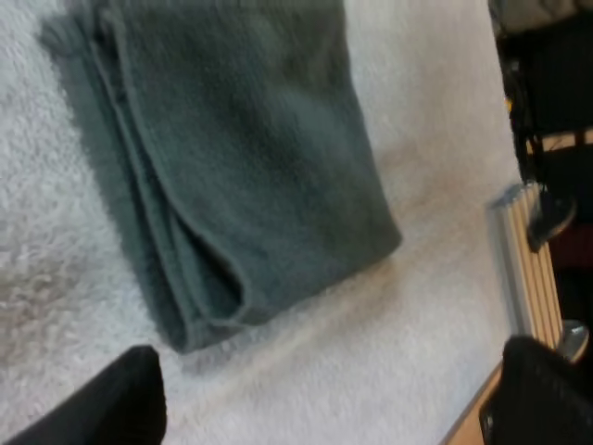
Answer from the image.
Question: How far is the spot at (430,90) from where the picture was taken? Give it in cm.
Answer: 40.8 centimeters

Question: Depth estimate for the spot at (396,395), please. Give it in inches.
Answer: 13.8 inches

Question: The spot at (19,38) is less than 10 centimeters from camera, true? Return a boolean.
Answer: False

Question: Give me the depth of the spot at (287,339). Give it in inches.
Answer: 10.9 inches

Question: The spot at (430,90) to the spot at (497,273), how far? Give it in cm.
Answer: 16.8 centimeters

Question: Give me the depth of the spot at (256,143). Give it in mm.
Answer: 242 millimeters

